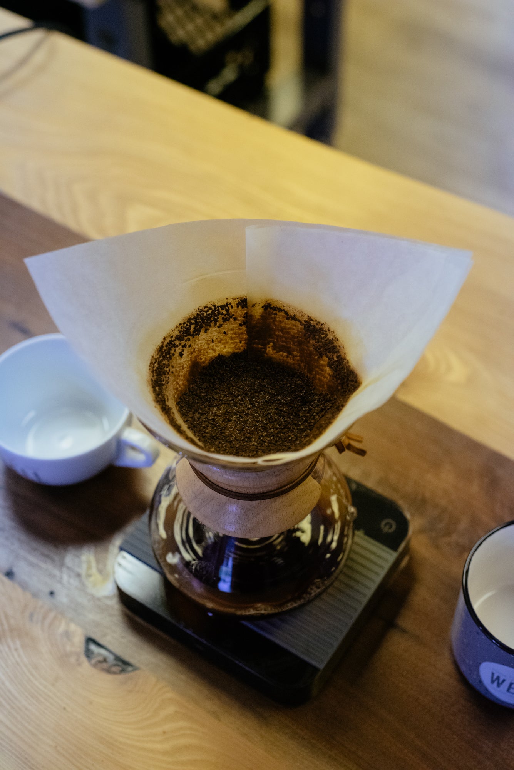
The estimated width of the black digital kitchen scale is seventeen centimetres.
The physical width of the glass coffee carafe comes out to twelve centimetres.
